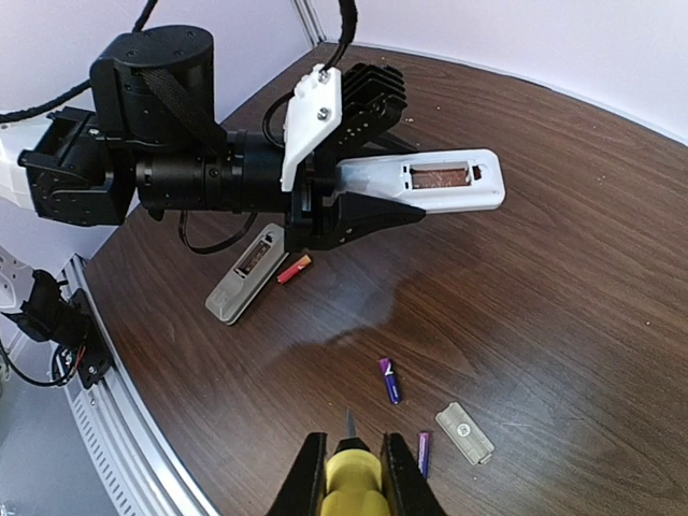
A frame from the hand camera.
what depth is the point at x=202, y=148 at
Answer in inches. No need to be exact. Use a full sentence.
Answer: From the viewpoint of this photo, the point at x=202, y=148 is 8 in away.
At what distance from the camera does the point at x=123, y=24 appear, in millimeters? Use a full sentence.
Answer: The estimated depth of the point at x=123, y=24 from the camera is 462 mm.
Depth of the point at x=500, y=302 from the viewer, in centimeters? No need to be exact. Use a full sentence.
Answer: The point at x=500, y=302 appears at a camera distance of 33 cm.
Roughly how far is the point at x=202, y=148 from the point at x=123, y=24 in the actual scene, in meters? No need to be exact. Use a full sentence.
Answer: Measured point to point, the point at x=202, y=148 and the point at x=123, y=24 are 0.52 m apart.
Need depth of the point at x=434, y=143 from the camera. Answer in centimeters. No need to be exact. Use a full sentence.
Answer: Relative to the camera, the point at x=434, y=143 sits at a depth of 46 cm.
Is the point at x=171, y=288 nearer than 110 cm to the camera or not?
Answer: yes
